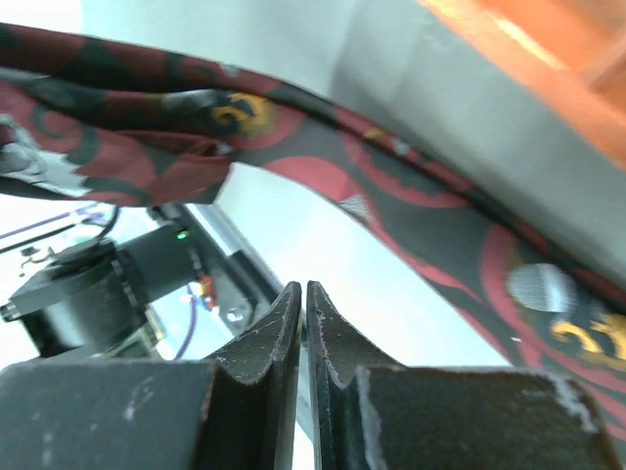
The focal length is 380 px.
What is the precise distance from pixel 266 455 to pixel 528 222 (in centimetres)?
11.8

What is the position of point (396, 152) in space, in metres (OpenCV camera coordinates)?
(0.033, -0.033, 0.149)

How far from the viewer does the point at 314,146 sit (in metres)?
0.160

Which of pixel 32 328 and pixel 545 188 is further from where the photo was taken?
pixel 32 328

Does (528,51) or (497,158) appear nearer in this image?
(528,51)

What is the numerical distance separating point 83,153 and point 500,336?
0.552ft

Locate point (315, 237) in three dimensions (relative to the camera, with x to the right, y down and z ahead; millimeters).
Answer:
(2, 0, 237)

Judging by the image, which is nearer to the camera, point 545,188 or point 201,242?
point 545,188

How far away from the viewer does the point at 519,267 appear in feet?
0.434

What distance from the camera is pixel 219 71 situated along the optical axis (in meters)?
0.147

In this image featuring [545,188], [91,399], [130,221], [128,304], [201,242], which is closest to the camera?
[91,399]

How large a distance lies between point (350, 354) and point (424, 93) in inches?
4.21

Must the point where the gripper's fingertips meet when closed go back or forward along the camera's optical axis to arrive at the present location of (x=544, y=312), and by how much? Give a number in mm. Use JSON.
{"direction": "back", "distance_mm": 20}

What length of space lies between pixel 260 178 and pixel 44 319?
197 mm

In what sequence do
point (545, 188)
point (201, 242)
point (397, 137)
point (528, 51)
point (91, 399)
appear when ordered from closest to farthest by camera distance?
point (91, 399)
point (528, 51)
point (545, 188)
point (397, 137)
point (201, 242)

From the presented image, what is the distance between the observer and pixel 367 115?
0.168 m

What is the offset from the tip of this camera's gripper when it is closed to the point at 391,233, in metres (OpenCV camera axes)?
(0.038, -0.022, 0.017)

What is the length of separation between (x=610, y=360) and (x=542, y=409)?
118mm

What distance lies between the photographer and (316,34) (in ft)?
0.557

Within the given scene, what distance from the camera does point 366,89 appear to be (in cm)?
16.3

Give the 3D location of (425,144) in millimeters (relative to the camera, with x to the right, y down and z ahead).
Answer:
(45, -37, 152)

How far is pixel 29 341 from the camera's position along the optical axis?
0.934 ft

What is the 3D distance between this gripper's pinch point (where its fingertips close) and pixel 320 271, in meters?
0.100

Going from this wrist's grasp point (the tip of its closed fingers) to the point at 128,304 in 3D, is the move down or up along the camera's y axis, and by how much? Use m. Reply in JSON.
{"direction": "down", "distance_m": 0.036}

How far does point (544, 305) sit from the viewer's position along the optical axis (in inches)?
5.07

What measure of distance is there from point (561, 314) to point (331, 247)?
0.127 m

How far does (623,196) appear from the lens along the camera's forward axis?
4.36 inches
